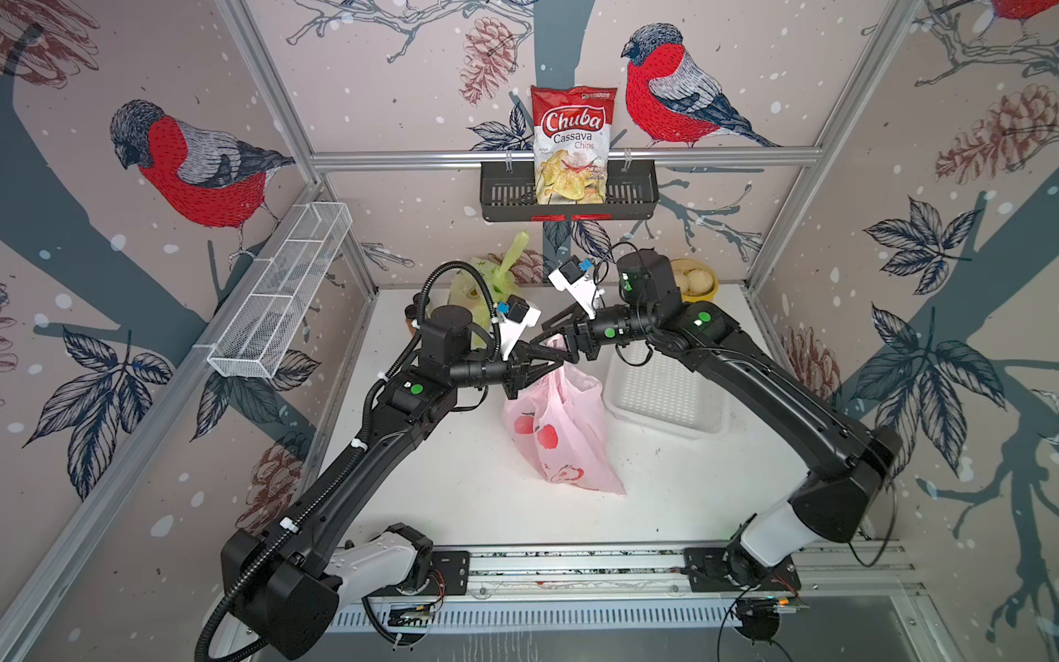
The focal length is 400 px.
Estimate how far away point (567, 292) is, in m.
0.589
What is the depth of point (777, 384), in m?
0.461
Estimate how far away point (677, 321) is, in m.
0.517
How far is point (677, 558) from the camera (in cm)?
77.5
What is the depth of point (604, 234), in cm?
116.7
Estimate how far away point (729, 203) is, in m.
1.105
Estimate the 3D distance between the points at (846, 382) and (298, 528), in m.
1.065
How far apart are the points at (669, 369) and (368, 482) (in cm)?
75.8
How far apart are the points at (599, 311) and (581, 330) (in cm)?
4.8
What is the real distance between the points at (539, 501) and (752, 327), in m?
0.772
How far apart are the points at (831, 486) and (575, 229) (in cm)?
87.4
